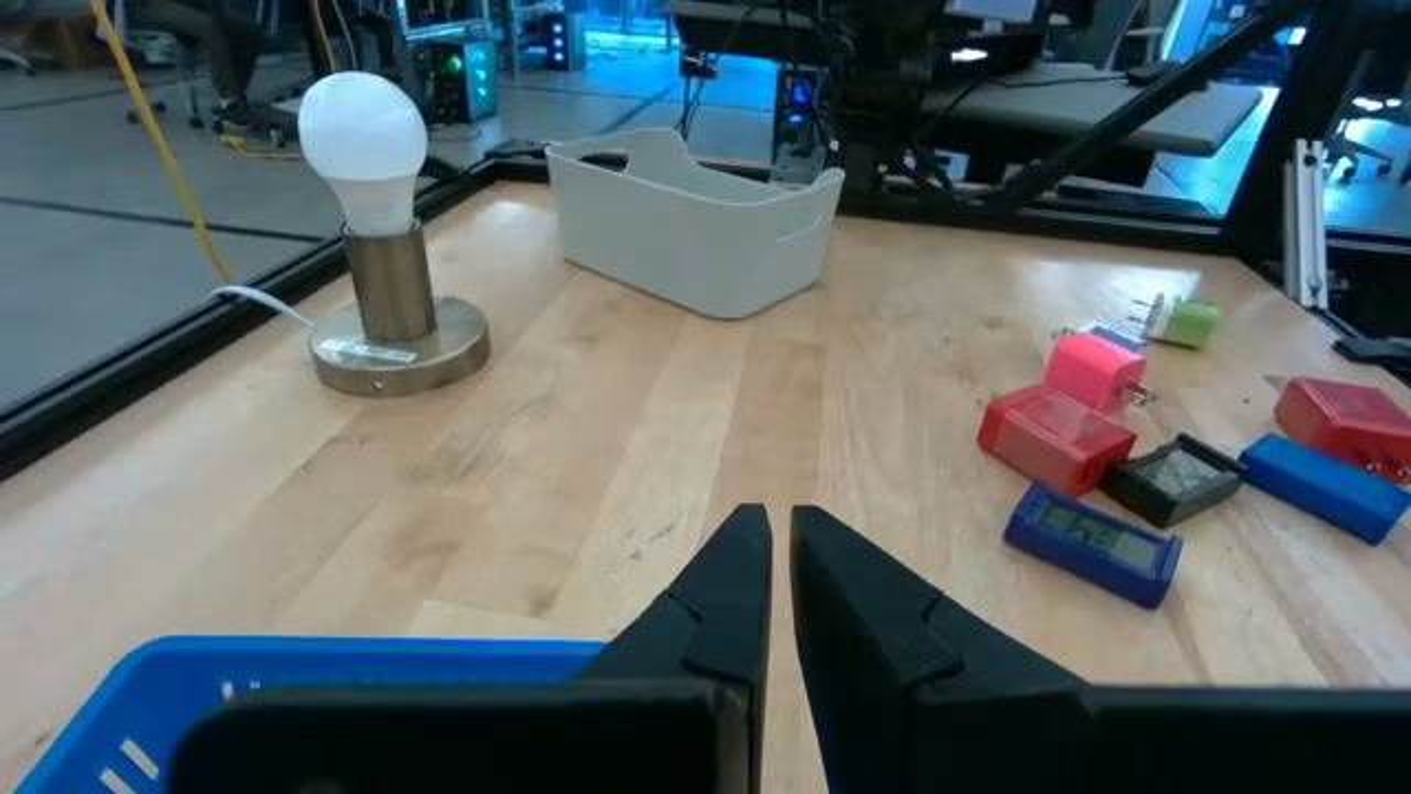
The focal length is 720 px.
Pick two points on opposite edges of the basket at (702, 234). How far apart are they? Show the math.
True size ≈ 20.9 cm
Edge pixels: (553, 191), (826, 255)
Size in pixels = √((826 - 553)² + (255 - 191)²) = 280 px
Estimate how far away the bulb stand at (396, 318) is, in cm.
38.5
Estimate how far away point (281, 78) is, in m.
3.740
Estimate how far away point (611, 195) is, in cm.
49.7
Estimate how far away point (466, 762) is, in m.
0.036
